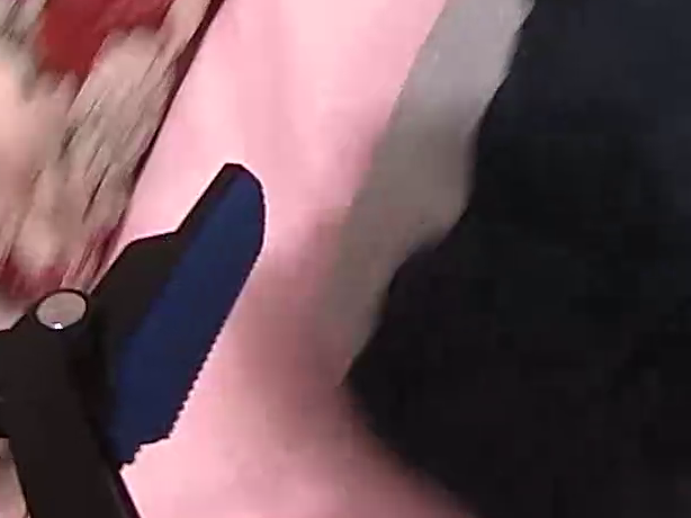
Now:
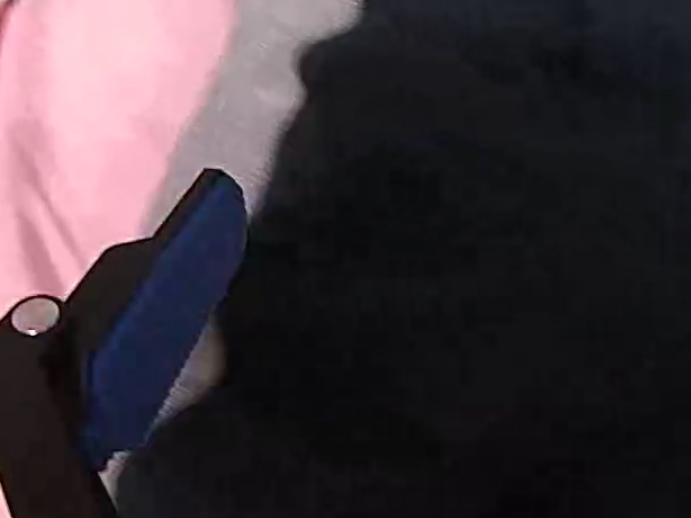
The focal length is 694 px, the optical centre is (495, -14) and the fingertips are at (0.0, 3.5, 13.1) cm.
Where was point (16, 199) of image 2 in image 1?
[248, 94]
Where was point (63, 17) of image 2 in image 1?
out of view
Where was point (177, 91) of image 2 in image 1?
[406, 13]
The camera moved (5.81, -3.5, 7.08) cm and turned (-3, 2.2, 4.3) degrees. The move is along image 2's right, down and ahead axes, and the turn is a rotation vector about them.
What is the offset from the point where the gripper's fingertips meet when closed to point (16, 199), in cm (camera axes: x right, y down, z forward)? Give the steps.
Match in image 1: (248, 94)
Lens distortion: too large to triangulate
Estimated depth ~ 17.5 cm
Right of the camera ~ -15.3 cm
Down from the camera ~ 6.8 cm
From the fingertips = (right, down, depth) - fingertips = (-15.3, 6.8, 17.5) - (0.0, 3.5, 13.1) = (-15.3, 3.3, 4.4) cm
Between the fingers? no
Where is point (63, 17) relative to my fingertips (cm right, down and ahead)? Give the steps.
Match in image 1: out of view, so can't triangulate
Estimated depth ~ 21.7 cm
Right of the camera ~ -15.7 cm
Down from the camera ~ 1.1 cm
From the fingertips = (right, down, depth) - fingertips = (-15.7, 1.1, 21.7) - (0.0, 3.5, 13.1) = (-15.7, -2.4, 8.6) cm
Between the fingers? no
